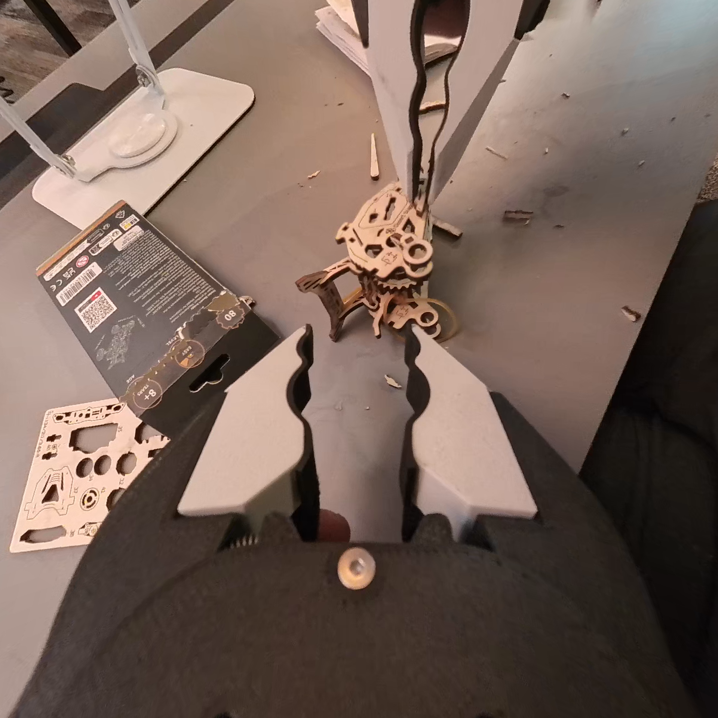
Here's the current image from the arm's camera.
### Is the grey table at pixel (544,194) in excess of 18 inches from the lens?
no

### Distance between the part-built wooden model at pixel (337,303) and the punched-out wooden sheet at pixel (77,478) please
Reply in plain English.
Roughly 8.0 inches.

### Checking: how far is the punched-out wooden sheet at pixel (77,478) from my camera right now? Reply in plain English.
7.7 inches.

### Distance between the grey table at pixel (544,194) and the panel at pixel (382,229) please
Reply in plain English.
About 5.6 inches, straight-line.

